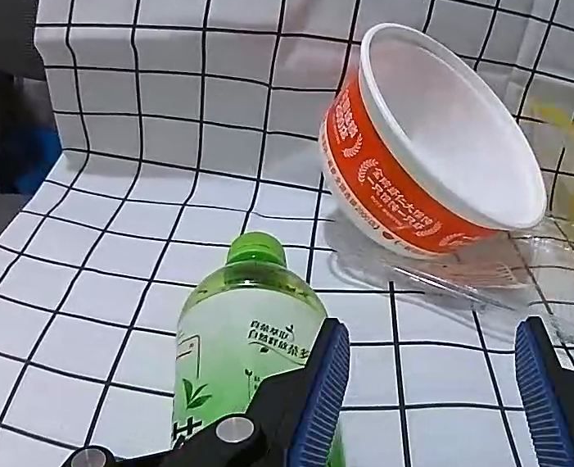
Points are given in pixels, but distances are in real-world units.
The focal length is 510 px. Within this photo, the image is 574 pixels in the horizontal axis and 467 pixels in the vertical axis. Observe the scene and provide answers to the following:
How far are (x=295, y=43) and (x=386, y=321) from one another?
0.18 metres

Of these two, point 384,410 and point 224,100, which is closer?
point 384,410

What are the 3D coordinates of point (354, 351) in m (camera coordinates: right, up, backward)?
(0.031, -0.057, -0.241)

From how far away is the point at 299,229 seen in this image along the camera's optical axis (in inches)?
12.92

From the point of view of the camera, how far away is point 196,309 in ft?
0.62

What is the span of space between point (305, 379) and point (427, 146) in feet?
0.91

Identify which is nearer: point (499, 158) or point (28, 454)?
point (28, 454)

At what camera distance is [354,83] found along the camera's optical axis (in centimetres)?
25.5

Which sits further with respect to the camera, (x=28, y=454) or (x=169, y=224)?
(x=169, y=224)

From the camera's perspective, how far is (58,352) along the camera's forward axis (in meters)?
0.23

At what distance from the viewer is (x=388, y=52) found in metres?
0.28

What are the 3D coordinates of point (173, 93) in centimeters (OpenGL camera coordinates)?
(-8.1, 9.2, -33.3)

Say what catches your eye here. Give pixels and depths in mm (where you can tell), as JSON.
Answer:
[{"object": "green bottle", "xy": [249, 345], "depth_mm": 165}, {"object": "orange bowl", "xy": [424, 157]}]

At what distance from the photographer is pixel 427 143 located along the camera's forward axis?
34.3 cm

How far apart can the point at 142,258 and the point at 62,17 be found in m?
0.16

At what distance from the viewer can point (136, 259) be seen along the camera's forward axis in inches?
11.90

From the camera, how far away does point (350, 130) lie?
25.3 cm

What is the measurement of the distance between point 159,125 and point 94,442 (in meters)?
0.23
